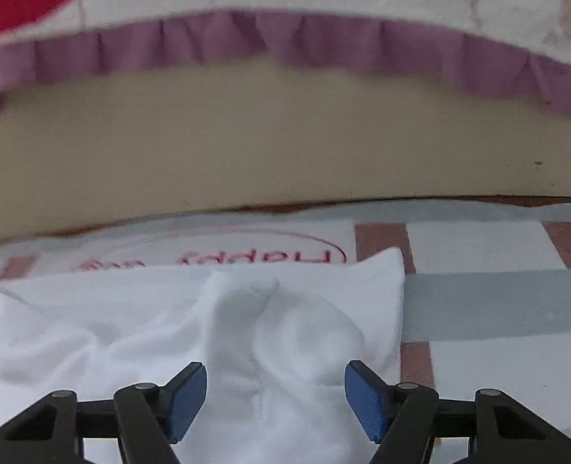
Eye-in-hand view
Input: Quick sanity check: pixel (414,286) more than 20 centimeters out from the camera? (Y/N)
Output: Y
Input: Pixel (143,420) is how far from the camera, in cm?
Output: Around 7.0 centimeters
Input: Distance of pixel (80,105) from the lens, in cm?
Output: Around 30.2 centimeters
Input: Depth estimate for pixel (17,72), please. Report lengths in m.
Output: Around 0.233 meters
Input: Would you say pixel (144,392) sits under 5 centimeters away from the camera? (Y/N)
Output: N
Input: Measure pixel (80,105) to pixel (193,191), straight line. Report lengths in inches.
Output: Around 5.5 inches
